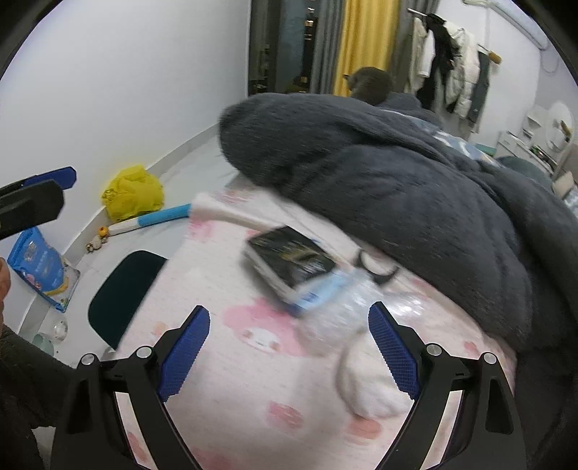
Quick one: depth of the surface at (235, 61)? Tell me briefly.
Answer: I'd say 1462 mm.
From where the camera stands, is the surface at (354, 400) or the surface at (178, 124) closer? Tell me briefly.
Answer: The surface at (354, 400), I think.
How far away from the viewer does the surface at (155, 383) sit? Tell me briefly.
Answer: Around 54 mm.
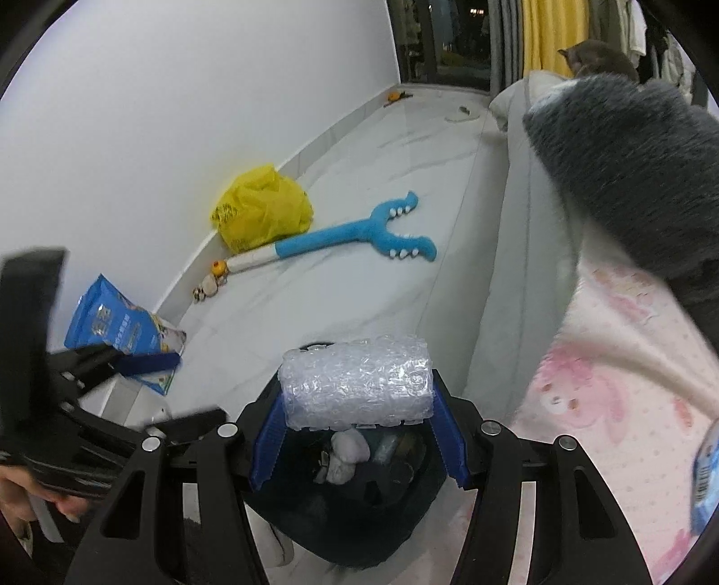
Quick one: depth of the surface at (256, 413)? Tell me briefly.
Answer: I'd say 82 mm.
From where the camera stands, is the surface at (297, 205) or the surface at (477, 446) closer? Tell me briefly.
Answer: The surface at (477, 446), I think.
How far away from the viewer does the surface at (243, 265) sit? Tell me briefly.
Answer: Around 812 mm.
